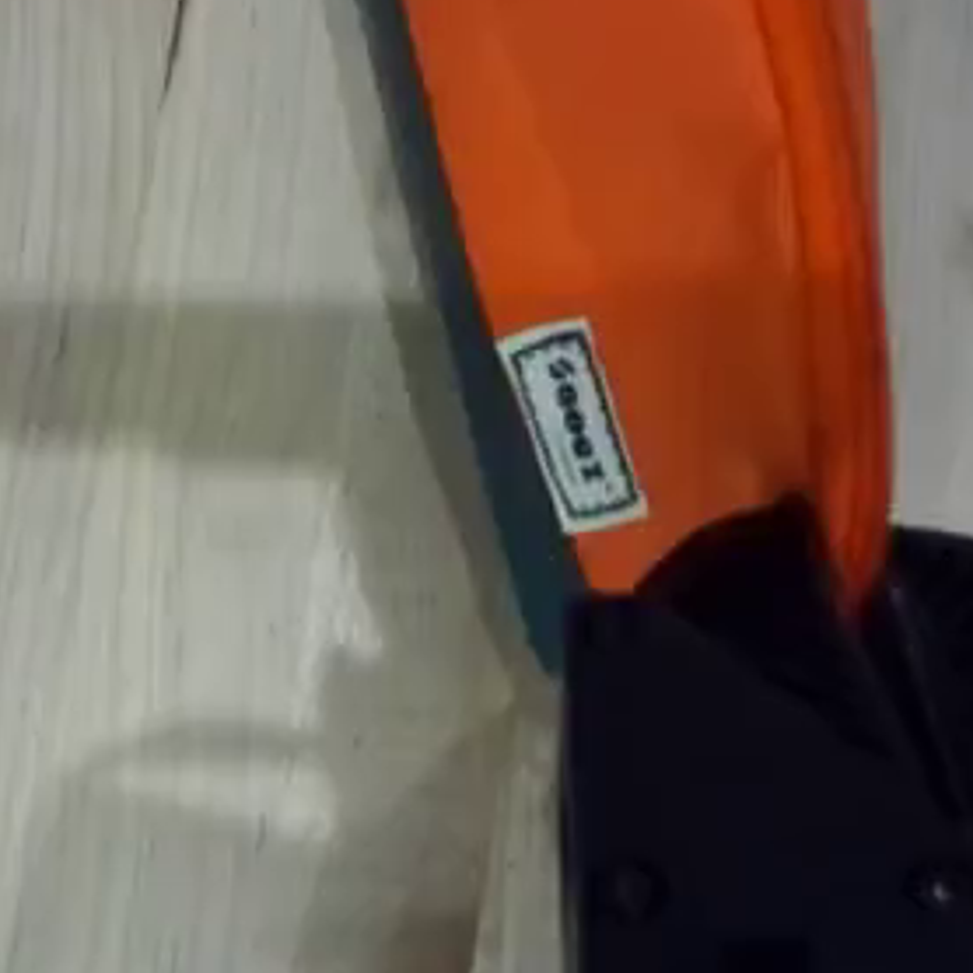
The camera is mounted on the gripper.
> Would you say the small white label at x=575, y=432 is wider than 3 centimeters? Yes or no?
No
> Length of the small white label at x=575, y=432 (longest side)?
About 3.4 centimeters
